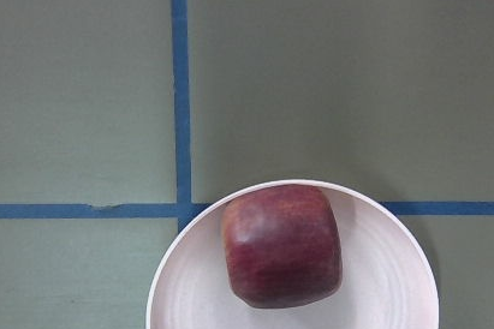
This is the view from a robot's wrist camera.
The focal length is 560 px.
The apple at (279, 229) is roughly 7 cm across.
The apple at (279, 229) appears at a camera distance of 32 cm.
